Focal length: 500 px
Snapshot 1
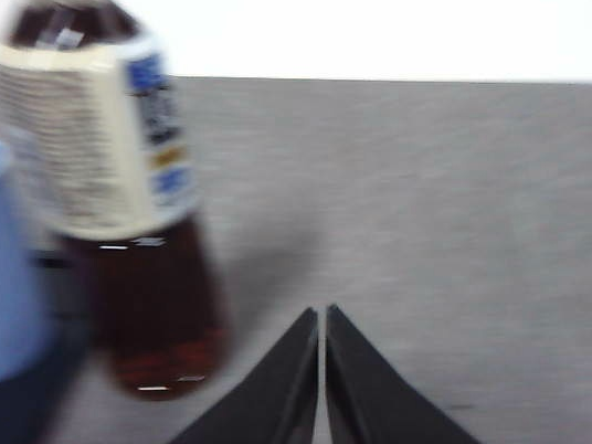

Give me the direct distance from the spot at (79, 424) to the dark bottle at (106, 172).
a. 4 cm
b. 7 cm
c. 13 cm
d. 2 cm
c
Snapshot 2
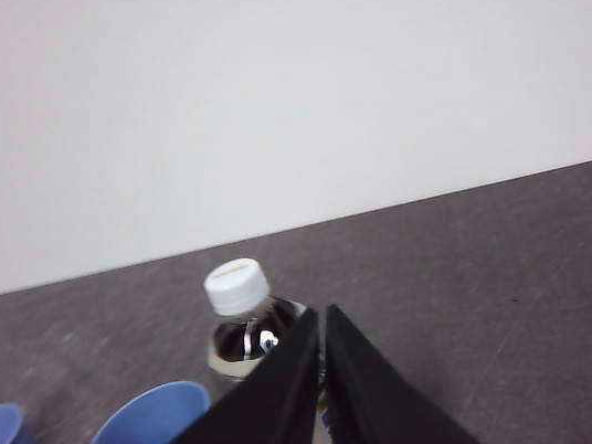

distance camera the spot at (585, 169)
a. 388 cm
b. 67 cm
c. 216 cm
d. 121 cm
b
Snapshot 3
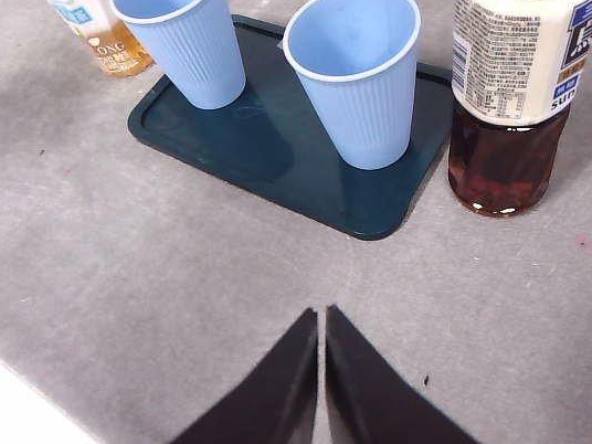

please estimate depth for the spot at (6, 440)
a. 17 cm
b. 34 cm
b
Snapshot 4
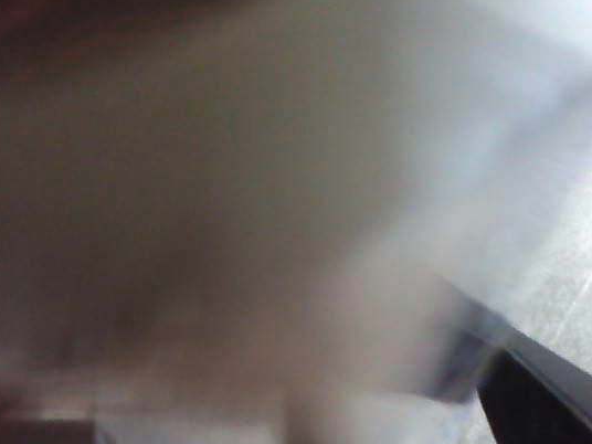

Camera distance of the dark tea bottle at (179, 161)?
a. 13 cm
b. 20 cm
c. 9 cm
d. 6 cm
b
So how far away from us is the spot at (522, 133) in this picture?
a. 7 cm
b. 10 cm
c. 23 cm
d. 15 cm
c
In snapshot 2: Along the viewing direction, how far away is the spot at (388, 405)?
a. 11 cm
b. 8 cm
b
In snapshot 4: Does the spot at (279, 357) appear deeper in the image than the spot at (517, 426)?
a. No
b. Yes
b
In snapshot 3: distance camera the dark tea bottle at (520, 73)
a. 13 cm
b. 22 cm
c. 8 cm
b
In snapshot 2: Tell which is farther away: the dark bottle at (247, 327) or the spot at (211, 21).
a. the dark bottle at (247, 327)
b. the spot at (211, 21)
b
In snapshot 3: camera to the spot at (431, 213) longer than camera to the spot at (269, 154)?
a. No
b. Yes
a
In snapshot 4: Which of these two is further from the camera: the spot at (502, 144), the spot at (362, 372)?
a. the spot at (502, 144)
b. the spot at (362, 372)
a
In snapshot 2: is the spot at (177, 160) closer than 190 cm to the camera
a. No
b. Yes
b
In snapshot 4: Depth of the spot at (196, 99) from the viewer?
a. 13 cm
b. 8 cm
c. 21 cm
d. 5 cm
c
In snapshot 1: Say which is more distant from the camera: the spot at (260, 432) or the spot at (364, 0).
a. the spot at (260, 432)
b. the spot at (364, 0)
b
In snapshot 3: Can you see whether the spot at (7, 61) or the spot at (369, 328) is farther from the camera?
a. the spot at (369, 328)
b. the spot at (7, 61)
b
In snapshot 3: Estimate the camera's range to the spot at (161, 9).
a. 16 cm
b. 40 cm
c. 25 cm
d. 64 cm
b
